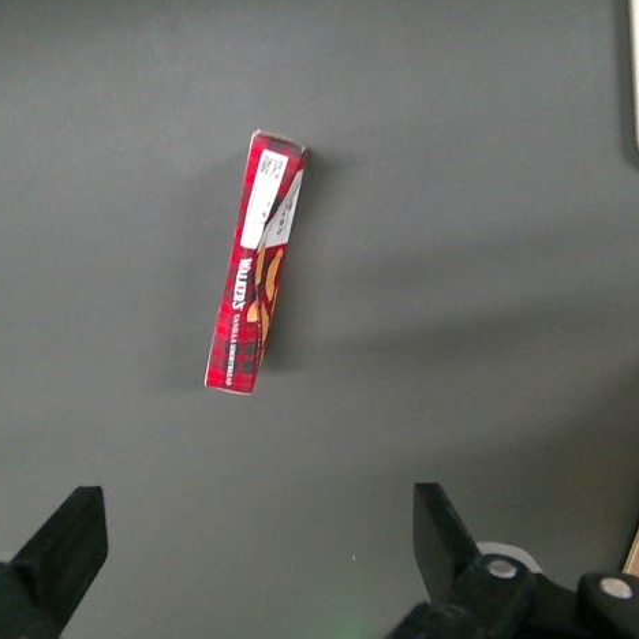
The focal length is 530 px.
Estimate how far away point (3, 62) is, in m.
0.477
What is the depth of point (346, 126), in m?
0.480
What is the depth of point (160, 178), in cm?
50.1
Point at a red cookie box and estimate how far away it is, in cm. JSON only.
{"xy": [260, 264], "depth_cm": 45.1}
